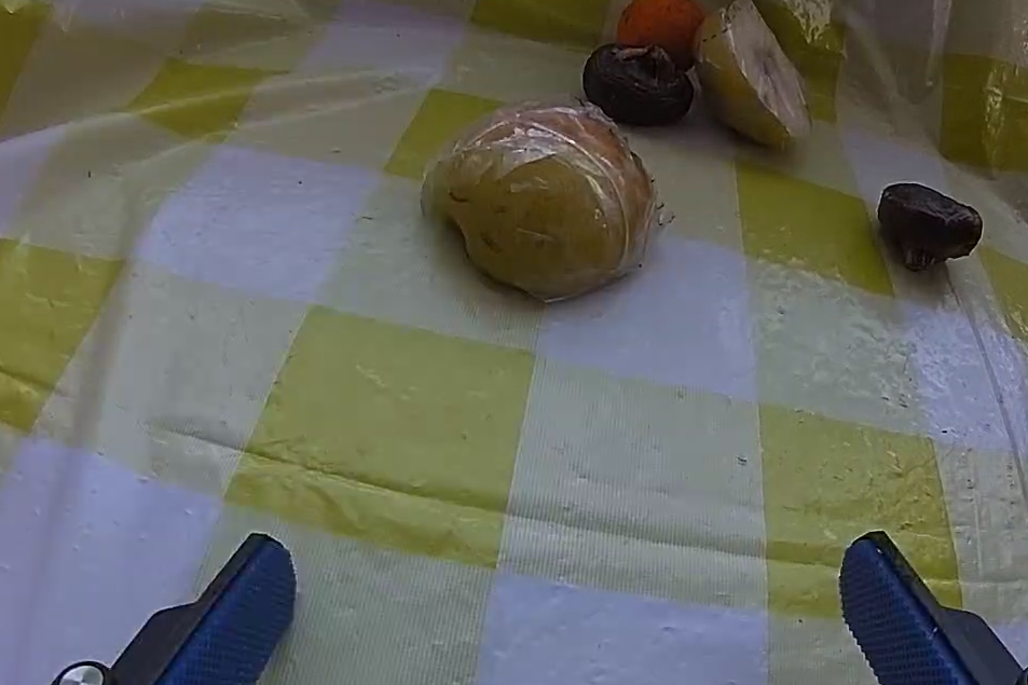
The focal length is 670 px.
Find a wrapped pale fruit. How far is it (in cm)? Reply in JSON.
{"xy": [545, 216], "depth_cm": 16.0}
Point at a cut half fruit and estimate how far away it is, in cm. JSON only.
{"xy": [752, 86], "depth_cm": 21.9}
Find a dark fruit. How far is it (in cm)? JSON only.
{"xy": [636, 83], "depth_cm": 22.5}
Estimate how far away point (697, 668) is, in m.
0.121
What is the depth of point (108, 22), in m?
0.187
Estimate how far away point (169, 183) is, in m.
0.172
